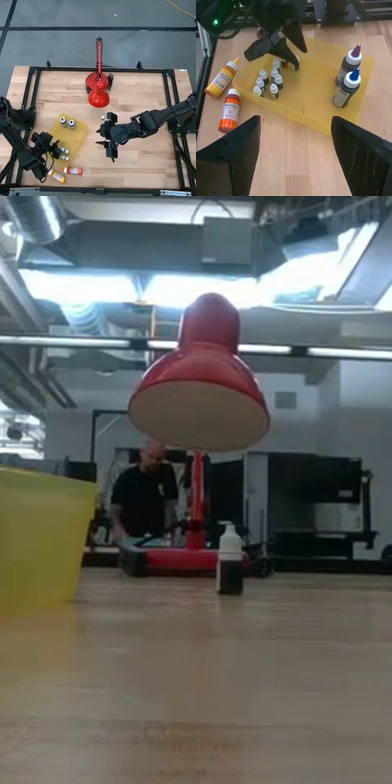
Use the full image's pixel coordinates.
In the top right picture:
Projected onto the approach axis, the distance from the fingertips to the red-orange bottle at x=232, y=110 comes to 9 inches.
Moving straight along its axis, the tool tip reaches the level of the orange-yellow bottle at x=222, y=78 after 12 inches.
With respect to the fingers, the red-orange bottle at x=232, y=110 is located on the left.
The left-right offset of the orange-yellow bottle at x=222, y=78 with respect to the end effector is 6 inches left.
